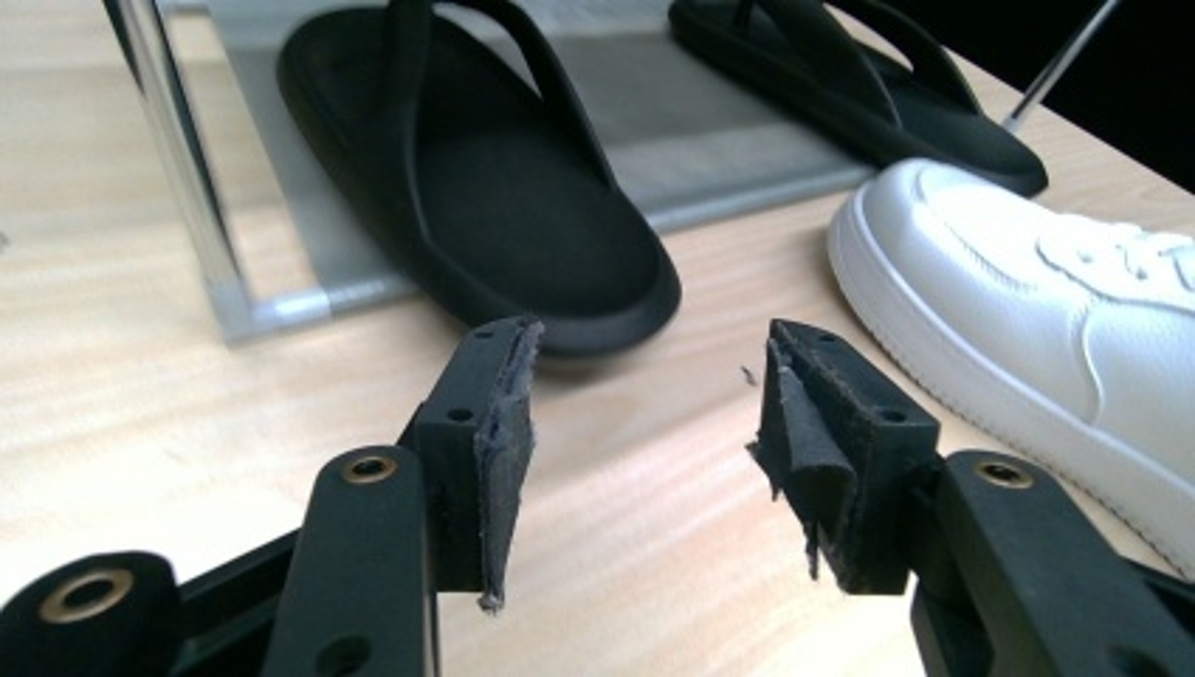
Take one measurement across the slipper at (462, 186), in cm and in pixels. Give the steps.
True span ≈ 9.9 cm
Opposite edges: (372, 239), (585, 117)
Apparent span = √((585 − 372)² + (239 − 117)²) = 245 px
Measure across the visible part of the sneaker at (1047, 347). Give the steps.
True span ≈ 9.3 cm
Opposite edges: (989, 429), (1134, 227)
Apparent span = √((1134 − 989)² + (429 − 227)²) = 249 px
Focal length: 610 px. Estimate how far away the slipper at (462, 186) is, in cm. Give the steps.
Distance = focal length × true span ÷ apparent span = 610 × 9.9 ÷ 245 = 24.6 cm
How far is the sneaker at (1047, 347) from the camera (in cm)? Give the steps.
Distance = focal length × true span ÷ apparent span = 610 × 9.3 ÷ 249 = 22.8 cm
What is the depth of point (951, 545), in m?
0.066
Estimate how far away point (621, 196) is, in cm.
24.5
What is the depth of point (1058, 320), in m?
0.215
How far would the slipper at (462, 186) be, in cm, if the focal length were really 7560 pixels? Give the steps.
Distance = focal length × true span ÷ apparent span = 7560 × 9.9 ÷ 245 = 305.5 cm
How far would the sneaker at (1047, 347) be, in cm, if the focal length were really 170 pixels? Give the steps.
Distance = focal length × true span ÷ apparent span = 170 × 9.3 ÷ 249 = 6.3 cm
